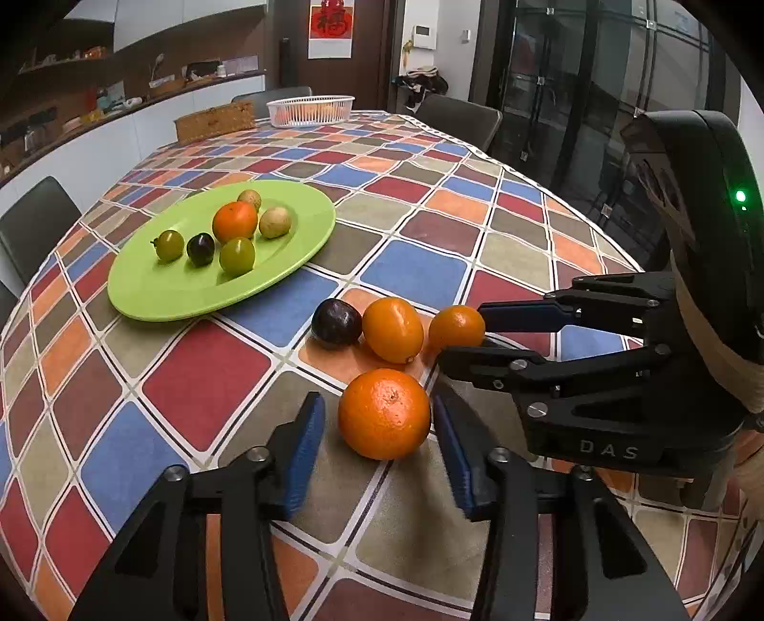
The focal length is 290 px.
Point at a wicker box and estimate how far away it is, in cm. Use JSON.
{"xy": [232, 117], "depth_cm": 63.5}
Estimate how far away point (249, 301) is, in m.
0.188
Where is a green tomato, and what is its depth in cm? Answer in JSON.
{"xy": [237, 255], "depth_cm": 18.4}
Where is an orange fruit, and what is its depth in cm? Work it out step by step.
Location: (383, 412)
Edges: (338, 414), (429, 414)
Size in the image = 429 - 338 = 91 px
Actual size ≈ 3.7 cm
Distance = focal length × actual size / size in the image = 290 × 3.7 / 91 = 11.8 cm
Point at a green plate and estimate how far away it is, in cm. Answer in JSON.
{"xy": [147, 290], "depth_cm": 17.6}
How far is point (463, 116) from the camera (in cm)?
59.3
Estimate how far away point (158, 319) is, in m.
0.147
